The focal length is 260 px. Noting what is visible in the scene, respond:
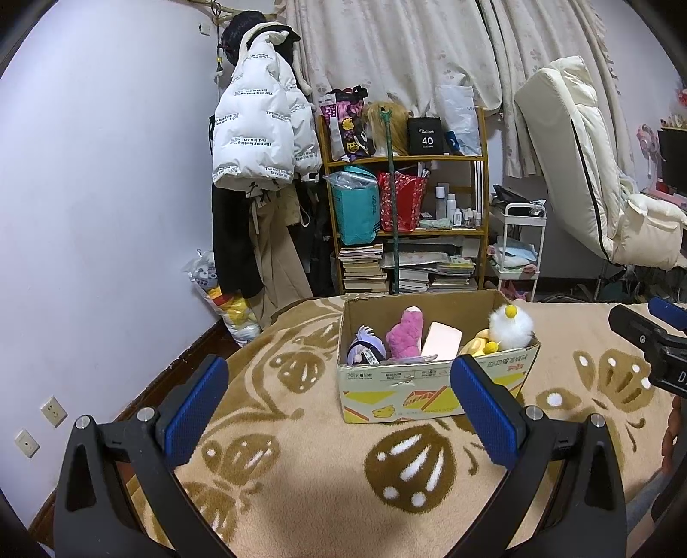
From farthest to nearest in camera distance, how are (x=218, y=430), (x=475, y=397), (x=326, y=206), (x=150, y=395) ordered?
(x=326, y=206) > (x=150, y=395) > (x=218, y=430) > (x=475, y=397)

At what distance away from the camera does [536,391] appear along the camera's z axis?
295 mm

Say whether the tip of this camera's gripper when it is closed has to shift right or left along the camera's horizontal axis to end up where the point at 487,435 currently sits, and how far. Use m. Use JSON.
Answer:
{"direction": "right", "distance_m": 0.049}

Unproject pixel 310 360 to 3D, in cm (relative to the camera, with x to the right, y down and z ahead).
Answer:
(-5.2, 14.4, 45.5)

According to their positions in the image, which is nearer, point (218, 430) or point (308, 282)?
point (218, 430)

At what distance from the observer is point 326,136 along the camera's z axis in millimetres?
1002

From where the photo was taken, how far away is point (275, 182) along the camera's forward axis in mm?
981

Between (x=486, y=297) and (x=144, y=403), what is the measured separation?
1.234m

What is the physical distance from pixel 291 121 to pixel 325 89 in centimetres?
43.6

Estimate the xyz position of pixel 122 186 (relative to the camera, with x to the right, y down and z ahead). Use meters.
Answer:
(-0.833, -0.361, 0.712)

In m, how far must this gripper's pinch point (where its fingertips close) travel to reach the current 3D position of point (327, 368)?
0.321

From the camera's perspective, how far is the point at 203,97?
3.262ft

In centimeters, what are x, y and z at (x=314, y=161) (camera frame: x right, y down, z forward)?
(-10.1, -46.9, 97.4)

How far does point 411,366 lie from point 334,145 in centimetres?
101.5

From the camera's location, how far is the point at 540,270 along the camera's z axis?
1253 mm

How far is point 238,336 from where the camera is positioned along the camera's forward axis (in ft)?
3.958

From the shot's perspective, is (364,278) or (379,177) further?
(364,278)

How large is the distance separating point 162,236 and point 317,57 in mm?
1147

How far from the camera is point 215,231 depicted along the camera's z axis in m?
0.998

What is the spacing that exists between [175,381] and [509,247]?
160.1 centimetres

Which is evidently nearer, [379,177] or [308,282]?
[379,177]

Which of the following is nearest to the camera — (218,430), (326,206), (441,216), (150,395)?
(218,430)

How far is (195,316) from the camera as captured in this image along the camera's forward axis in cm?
112.1

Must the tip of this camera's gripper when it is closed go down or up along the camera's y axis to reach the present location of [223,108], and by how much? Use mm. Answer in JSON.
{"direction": "up", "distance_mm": 620}

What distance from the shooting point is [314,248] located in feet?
4.190

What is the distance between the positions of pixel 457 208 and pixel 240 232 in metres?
0.965

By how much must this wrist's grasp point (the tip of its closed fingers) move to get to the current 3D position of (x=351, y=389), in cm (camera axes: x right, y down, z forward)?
(1.3, 8.8, 14.8)
